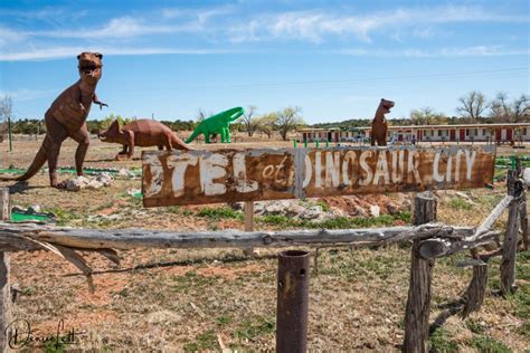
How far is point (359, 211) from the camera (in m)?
9.250
